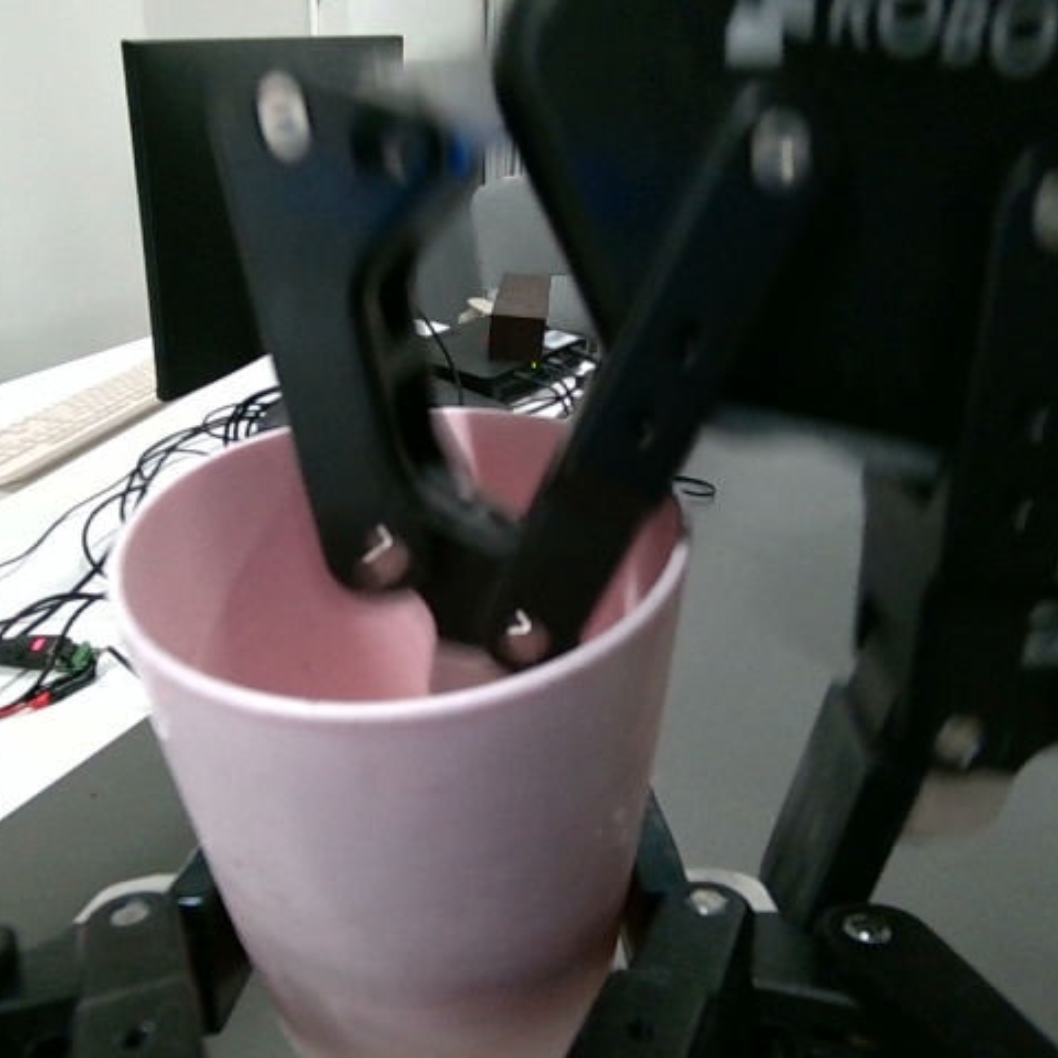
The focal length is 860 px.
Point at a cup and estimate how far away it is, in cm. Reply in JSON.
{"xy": [419, 847], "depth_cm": 8.4}
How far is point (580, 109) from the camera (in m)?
0.088
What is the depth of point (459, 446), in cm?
12.8
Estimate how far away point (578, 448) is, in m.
0.093
